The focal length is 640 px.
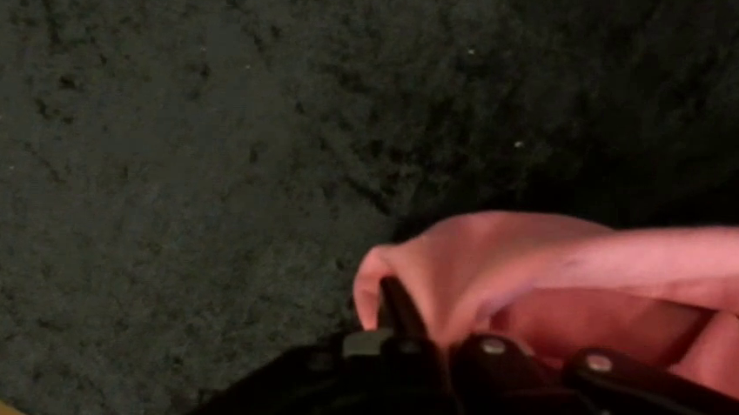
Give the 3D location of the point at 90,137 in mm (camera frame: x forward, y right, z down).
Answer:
(209, -95, -24)

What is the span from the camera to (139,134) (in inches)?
8.16

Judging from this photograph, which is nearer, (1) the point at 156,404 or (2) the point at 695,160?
(2) the point at 695,160

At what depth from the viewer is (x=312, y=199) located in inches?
8.32

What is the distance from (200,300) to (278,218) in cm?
4.6

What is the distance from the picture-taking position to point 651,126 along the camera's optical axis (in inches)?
7.72

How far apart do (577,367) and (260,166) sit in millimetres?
121

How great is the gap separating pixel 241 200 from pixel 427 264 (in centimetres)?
7.4

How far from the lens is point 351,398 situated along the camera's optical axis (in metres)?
0.12

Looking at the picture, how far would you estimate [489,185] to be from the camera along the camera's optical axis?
20.6 centimetres

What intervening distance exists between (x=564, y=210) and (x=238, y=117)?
10.7cm

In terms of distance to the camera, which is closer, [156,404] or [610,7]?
[610,7]

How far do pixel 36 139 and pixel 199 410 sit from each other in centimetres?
15.0

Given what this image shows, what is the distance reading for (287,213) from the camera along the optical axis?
21.4cm

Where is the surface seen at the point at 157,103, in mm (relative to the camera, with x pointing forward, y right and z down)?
(203, -69, -34)

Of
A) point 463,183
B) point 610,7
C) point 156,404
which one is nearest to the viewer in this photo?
point 610,7

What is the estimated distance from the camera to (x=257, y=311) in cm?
22.9

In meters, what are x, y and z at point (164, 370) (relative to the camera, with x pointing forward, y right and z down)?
(0.242, -0.081, 0.064)

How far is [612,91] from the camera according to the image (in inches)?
7.59

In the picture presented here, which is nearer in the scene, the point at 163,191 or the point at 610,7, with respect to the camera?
the point at 610,7

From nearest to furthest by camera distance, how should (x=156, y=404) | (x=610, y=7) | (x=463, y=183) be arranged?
(x=610, y=7) → (x=463, y=183) → (x=156, y=404)

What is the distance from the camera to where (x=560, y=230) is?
178 millimetres

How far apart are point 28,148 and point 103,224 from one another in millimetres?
36
